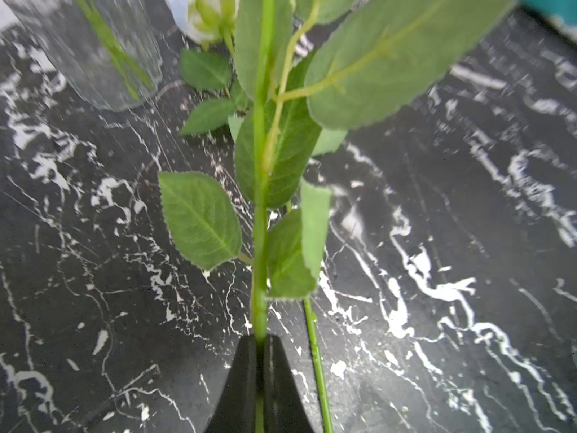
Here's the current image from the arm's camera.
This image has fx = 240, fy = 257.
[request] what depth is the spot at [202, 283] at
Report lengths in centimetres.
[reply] Looks like 17.4 centimetres.
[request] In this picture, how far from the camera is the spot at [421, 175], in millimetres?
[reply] 229 millimetres from the camera.
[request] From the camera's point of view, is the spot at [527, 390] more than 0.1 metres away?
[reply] yes
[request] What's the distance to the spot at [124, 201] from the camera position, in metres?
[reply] 0.177 metres or so.
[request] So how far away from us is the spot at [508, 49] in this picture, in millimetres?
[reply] Around 283 millimetres.
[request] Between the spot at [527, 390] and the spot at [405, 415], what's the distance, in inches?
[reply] Somewhere around 3.8 inches.
